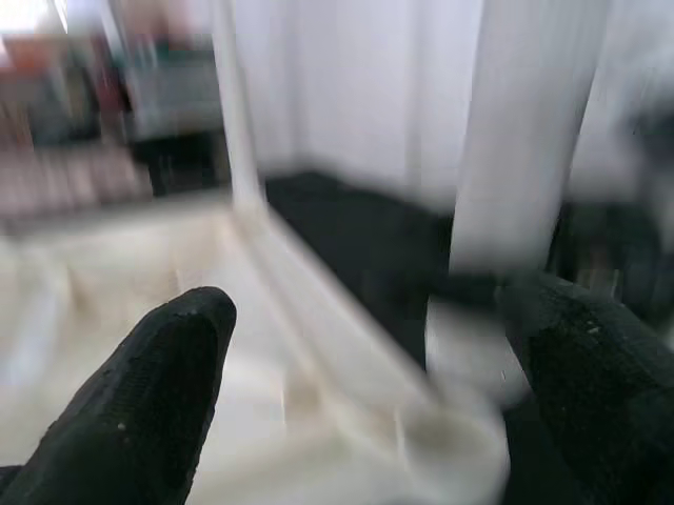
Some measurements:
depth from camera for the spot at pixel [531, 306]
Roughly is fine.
approx. 86 mm

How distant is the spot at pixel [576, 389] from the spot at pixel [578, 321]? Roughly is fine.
approx. 11 mm

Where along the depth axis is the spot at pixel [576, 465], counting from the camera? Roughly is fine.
approx. 70 mm

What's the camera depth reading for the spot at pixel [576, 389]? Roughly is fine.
approx. 71 mm

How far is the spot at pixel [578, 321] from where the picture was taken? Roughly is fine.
approx. 74 mm

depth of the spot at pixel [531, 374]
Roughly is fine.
approx. 83 mm

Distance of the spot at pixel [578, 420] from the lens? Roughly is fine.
approx. 70 mm

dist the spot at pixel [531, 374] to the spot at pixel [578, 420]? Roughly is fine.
approx. 14 mm

